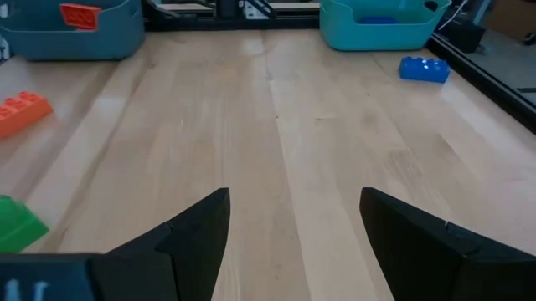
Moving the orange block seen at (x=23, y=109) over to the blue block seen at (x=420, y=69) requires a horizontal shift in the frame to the right.
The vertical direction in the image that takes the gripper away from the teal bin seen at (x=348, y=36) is down.
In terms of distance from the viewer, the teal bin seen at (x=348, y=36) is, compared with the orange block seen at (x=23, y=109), farther.
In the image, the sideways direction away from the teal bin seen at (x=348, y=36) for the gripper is left.
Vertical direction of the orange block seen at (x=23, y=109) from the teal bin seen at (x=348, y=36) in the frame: down
